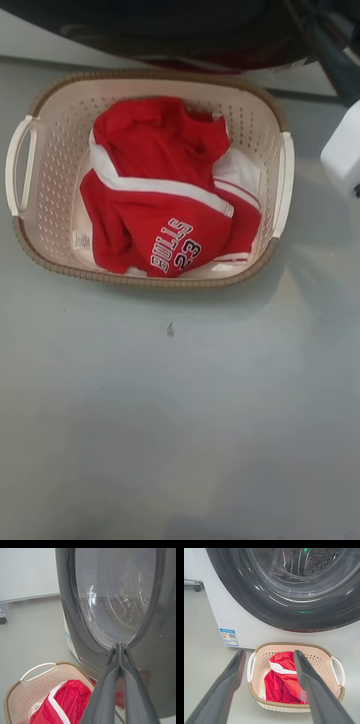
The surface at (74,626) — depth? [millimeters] about 373 millimetres
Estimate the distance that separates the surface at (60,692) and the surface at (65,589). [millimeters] about 313 millimetres
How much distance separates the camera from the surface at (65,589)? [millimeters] about 368 millimetres
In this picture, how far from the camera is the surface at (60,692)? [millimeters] about 396 millimetres
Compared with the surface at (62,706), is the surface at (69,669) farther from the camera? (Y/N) Y
